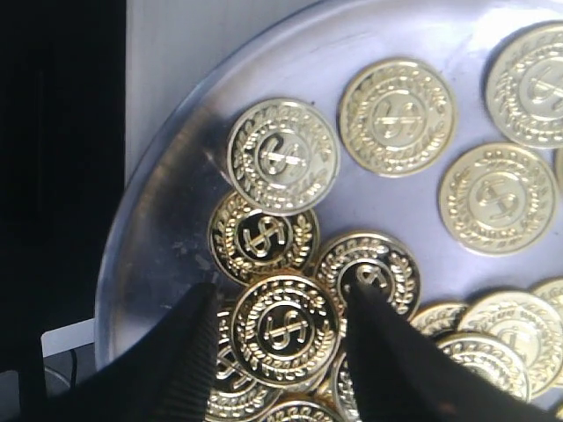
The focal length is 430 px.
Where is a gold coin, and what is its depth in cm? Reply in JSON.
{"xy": [398, 105], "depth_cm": 12.9}
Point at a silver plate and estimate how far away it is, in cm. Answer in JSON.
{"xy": [305, 59], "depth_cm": 12.5}
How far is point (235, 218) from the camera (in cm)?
13.3
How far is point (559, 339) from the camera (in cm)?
13.2
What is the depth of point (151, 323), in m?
0.133
